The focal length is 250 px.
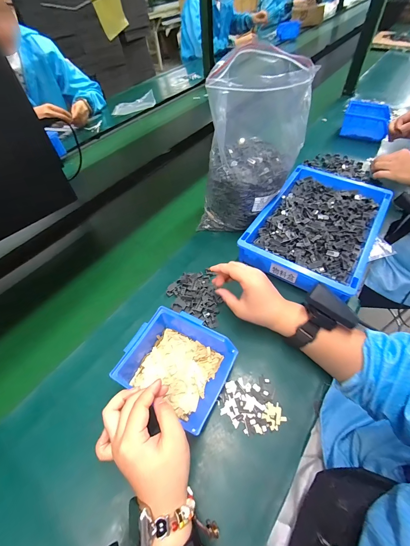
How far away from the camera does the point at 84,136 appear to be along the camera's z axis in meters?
0.975

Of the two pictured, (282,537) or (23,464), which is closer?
(23,464)

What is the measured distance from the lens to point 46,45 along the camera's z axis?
106.8cm

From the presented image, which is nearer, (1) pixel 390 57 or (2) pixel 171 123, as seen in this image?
(2) pixel 171 123

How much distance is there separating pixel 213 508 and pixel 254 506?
0.048 metres

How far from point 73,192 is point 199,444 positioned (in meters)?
0.638

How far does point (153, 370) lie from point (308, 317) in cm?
24.1

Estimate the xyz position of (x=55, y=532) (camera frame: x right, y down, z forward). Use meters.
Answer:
(-0.171, 0.297, 0.284)

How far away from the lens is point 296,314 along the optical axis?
36.5 cm

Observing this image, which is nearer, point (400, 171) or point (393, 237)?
point (400, 171)

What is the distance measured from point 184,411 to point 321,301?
24.0cm

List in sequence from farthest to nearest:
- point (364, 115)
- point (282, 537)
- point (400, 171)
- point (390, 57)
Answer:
point (390, 57)
point (364, 115)
point (400, 171)
point (282, 537)

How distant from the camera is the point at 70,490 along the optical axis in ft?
1.011

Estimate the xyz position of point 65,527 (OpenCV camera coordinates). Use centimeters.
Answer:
(-16.2, 29.6, 28.8)

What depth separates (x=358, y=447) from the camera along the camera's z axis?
412mm

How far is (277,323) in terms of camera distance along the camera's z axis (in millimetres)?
363

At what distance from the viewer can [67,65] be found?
113.1 centimetres

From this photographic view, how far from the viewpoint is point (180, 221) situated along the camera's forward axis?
0.632 meters

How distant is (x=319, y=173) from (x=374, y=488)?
1.959ft

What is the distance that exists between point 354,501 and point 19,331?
545mm

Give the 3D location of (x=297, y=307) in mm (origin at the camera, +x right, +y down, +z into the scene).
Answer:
(139, 52, 373)

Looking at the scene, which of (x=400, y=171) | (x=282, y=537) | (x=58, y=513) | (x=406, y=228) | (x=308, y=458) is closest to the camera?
(x=58, y=513)

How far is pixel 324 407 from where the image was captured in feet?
1.621
